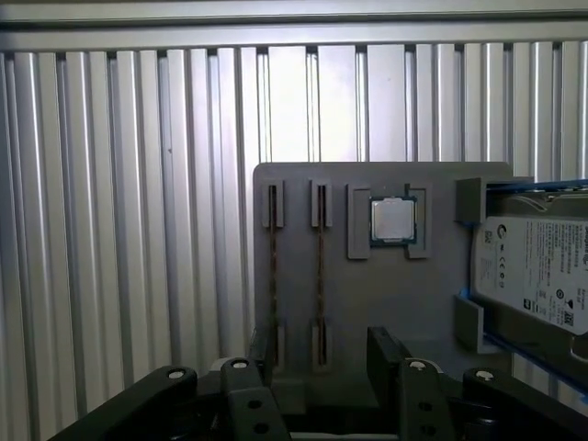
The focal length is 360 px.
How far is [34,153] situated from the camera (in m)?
0.29

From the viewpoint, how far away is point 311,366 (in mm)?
291

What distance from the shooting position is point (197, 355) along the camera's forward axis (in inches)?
11.69

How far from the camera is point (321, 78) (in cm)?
28.6

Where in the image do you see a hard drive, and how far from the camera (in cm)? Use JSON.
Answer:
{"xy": [541, 275], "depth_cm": 20.8}

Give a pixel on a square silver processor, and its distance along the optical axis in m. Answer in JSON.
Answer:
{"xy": [392, 220], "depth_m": 0.274}

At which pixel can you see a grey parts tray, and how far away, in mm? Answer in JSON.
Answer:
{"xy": [414, 302], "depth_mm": 290}

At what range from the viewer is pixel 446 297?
29.0 cm

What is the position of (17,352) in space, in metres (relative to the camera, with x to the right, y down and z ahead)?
(-0.227, 0.105, 0.295)

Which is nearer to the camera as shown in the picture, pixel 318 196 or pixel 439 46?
pixel 318 196

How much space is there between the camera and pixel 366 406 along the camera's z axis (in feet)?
0.95

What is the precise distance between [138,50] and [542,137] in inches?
13.07

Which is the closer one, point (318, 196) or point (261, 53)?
point (318, 196)

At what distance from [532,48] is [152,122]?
31.0 cm

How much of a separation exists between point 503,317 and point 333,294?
12.0 cm

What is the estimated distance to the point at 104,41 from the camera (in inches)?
11.15

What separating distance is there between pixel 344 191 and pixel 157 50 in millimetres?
186

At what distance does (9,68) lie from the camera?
0.28 m

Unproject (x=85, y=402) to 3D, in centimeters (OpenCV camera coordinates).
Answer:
(-17.3, 14.8, 29.8)

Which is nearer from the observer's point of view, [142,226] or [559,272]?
[559,272]
